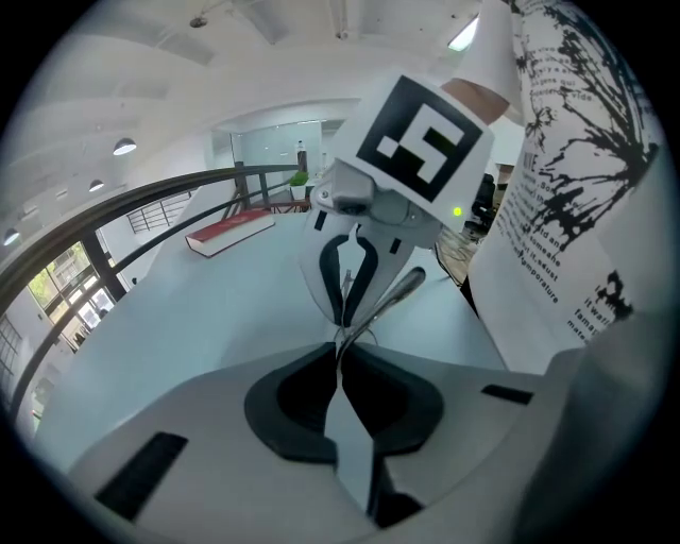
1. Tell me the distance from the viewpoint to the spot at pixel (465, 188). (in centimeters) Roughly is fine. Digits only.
7
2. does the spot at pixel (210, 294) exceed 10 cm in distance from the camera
yes
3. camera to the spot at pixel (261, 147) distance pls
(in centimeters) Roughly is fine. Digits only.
390
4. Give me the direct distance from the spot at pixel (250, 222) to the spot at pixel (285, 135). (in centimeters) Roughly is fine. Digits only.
527
